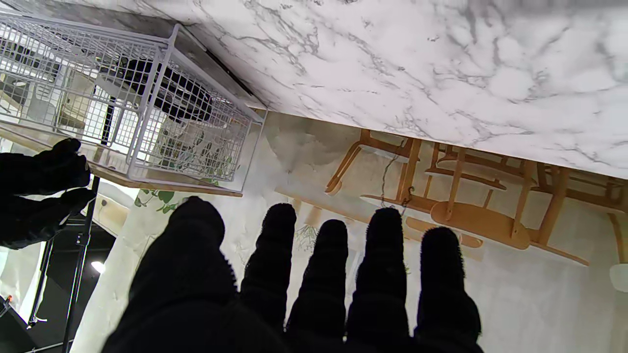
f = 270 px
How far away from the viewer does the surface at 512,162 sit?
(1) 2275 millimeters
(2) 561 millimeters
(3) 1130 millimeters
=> 2
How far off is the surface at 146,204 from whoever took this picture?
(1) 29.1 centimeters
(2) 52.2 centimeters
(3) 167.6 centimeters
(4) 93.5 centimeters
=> 4
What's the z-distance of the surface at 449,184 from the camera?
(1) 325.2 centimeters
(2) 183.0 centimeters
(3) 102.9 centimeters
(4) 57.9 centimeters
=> 4
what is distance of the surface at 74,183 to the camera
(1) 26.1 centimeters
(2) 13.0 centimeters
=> 1
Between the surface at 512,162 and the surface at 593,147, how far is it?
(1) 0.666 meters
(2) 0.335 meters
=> 2
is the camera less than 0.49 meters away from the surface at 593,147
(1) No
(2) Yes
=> 2
